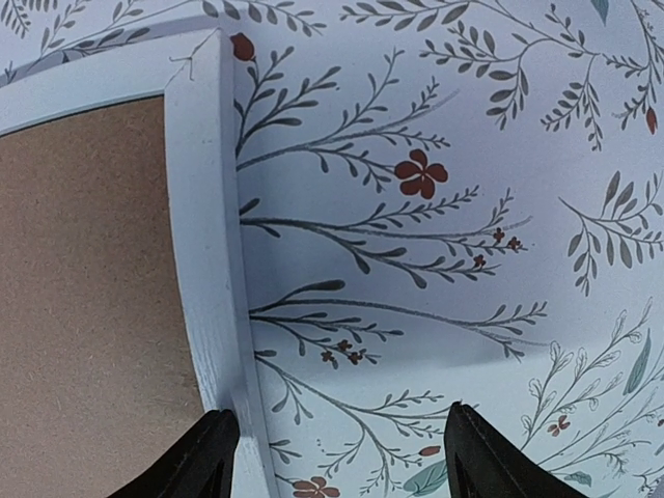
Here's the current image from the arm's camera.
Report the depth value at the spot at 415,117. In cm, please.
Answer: Maybe 9.5 cm.
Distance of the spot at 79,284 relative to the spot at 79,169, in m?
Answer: approx 0.035 m
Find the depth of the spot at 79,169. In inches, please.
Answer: Around 3.3 in.
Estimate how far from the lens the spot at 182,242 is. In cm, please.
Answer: Its depth is about 8.6 cm.
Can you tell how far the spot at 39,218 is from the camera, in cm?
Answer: About 8.5 cm.
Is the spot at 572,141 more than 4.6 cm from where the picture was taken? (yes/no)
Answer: Yes
